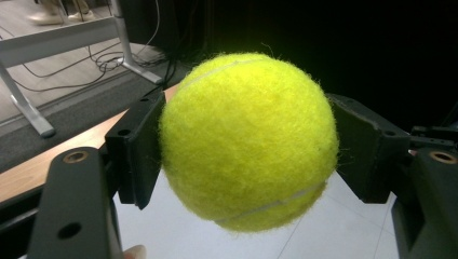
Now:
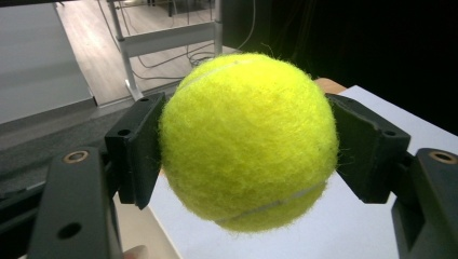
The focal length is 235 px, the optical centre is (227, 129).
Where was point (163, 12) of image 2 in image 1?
[57, 10]
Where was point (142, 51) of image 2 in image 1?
[27, 57]
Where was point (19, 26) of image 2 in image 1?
out of view
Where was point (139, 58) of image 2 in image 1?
[26, 67]
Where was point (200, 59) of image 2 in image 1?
[108, 61]
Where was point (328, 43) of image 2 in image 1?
[234, 29]
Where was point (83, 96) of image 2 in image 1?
out of view
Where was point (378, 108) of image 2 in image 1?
hidden
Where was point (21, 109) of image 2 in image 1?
out of view
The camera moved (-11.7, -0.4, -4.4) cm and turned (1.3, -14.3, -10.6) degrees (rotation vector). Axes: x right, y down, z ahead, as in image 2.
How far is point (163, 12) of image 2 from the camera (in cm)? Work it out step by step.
Match in image 1: (57, 10)
Lens distortion: small
Without the rotation = (57, 10) rotated by (-1.3, 14.3, 10.6) degrees = (155, 10)
Parallax in x = 155 - 163 = -8 px, too small to triangulate
Depth ~ 330.3 cm
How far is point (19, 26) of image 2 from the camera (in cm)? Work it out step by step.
Match in image 1: out of view, so can't triangulate
Depth ~ 112.3 cm
